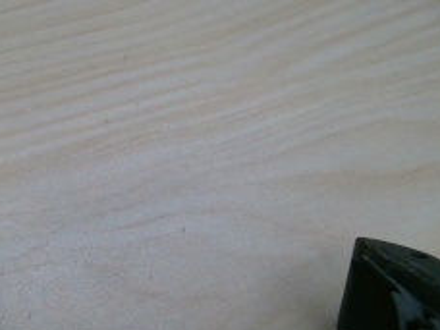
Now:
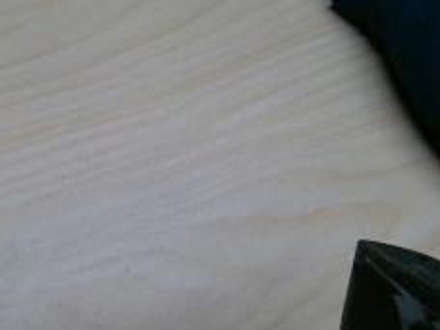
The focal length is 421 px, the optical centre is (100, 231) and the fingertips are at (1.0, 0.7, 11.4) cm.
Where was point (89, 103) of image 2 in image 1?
[139, 41]
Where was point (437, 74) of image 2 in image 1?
out of view
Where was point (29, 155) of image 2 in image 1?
[68, 96]
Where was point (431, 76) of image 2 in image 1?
out of view
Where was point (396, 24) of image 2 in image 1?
out of view
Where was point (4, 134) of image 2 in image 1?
[40, 72]
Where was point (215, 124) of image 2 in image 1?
[288, 67]
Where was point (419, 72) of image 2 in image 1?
out of view
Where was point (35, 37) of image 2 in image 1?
out of view
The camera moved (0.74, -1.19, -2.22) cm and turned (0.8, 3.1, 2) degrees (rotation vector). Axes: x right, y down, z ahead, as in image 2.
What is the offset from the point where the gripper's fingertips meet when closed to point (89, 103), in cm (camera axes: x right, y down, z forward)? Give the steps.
Match in image 1: (139, 41)
Lens distortion: small
With the camera's turn undone = (139, 41) rotated by (-0.8, -3.1, -2) degrees = (109, 48)
Disparity in y = 48 - 103 = -55 px
Pixels from centre = 48 - 231 = -183 px
Depth = (focal length * move down - pixels from centre * move ahead) / disparity = (421 * (-1.19) - (-183) * (-2.22)) / (-55) = (-500.99 - 406.26) / (-55) = -907.25 / (-55) = 16.5 cm
Right of the camera = (x - centre x) * depth / focal length = (89 - 100) * 16.5 / 421 = -0.4 cm
Down from the camera = (y - centre y) * depth / focal length = (103 - 231) * 16.5 / 421 = -5.0 cm
From the fingertips = (right, down, depth) - fingertips = (-0.4, -5.0, 16.5) - (1.0, 0.7, 11.4) = (-1.4, -5.7, 5.1) cm
Is that point where the fingertips would close? no
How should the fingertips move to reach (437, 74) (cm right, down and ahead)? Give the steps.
Match in image 1: out of view, so can't triangulate
Depth by eye ~ 14.9 cm
Right of the camera ~ 12.1 cm
Down from the camera ~ -5.7 cm
From the fingertips = (right, down, depth) - fingertips = (12.1, -5.7, 14.9) - (1.0, 0.7, 11.4) = (11.1, -6.4, 3.5) cm
Is that point where the fingertips would close? no
